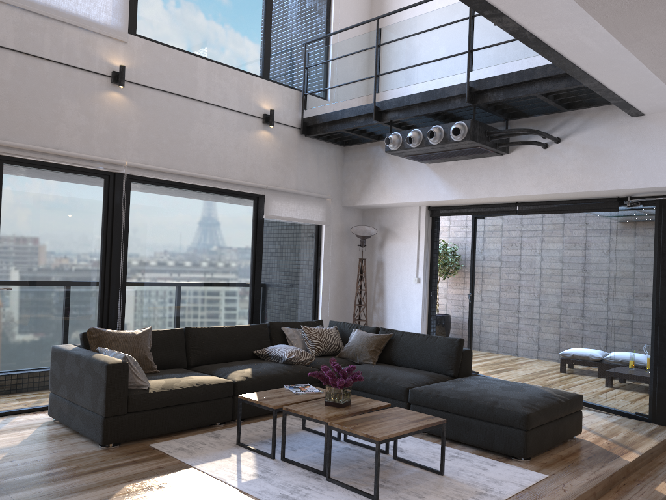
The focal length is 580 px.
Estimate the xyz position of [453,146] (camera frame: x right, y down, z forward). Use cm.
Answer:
(113, -106, 542)

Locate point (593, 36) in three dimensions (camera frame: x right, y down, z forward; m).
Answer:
(1.50, -1.28, 3.32)

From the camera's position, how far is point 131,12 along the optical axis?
523 cm

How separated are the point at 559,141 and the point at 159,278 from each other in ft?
13.0

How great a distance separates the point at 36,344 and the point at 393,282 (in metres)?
3.99

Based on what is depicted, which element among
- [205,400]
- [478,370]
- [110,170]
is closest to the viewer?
[205,400]

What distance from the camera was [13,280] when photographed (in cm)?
461

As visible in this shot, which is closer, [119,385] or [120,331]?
[119,385]

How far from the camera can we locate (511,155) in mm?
5664

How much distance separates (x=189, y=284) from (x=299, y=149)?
6.78 feet

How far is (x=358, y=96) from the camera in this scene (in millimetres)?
6100

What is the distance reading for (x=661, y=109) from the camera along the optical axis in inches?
184

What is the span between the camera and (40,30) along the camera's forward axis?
4.64 m

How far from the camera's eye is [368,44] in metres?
6.03

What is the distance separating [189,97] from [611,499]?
4.84 metres

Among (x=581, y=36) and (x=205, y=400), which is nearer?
(x=581, y=36)

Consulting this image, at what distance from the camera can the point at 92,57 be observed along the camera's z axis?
16.3 ft

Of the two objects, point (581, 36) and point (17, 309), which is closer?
point (581, 36)

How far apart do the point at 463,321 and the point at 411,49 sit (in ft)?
18.4

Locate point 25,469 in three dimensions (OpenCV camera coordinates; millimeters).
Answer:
(-1837, 1257, 3441)

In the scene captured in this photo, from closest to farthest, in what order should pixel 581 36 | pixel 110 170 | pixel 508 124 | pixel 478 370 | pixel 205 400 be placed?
pixel 581 36
pixel 205 400
pixel 110 170
pixel 508 124
pixel 478 370

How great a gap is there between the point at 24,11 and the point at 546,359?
19.4 ft

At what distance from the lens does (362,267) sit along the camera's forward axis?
7135 millimetres
